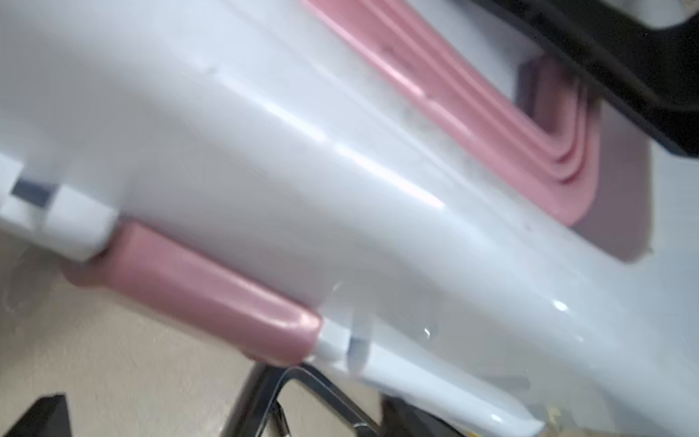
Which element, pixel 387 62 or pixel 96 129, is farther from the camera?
pixel 387 62

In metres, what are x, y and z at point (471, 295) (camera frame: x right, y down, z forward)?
(0.018, 0.011, 0.083)

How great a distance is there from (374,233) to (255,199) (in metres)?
0.02

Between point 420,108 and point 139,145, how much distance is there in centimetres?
4.6

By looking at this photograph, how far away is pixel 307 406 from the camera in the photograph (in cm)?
20.7

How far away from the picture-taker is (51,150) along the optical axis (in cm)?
5.8

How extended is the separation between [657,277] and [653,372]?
0.058ft

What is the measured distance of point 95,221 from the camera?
71 millimetres

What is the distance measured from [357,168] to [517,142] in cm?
4.5

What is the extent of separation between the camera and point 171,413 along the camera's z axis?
16.1 centimetres

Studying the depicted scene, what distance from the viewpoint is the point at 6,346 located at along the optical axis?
122mm

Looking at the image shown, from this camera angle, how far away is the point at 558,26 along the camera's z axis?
103 mm

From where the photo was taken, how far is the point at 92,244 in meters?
0.07

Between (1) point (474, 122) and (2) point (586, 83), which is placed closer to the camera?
(1) point (474, 122)

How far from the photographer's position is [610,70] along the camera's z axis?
0.11 metres

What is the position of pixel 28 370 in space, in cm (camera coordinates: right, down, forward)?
(-9.9, 4.6, 12.6)

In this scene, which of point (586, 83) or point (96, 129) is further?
point (586, 83)

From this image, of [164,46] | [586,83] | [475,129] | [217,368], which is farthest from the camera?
[217,368]

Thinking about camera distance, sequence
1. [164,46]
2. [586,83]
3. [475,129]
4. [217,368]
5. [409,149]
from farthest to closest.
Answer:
[217,368]
[586,83]
[475,129]
[409,149]
[164,46]

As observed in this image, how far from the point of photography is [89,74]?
1.75 inches

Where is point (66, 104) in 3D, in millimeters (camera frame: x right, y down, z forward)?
(-35, -13, 49)

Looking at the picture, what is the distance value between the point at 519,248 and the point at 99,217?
69 millimetres
